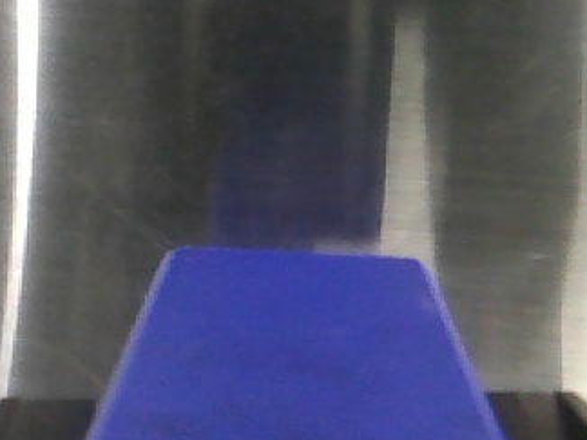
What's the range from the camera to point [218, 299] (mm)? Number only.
110
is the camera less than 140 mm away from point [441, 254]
No.
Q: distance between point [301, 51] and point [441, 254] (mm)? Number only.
53
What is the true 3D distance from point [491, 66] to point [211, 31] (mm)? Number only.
58
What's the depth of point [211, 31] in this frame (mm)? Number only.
183
